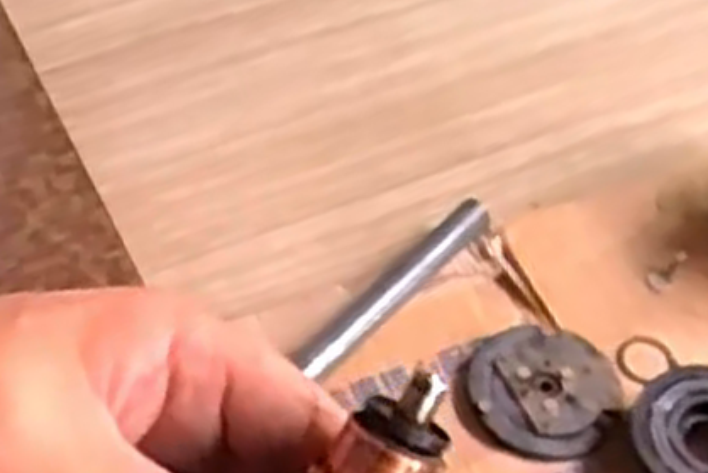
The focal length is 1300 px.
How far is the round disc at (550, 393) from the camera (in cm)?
89.3
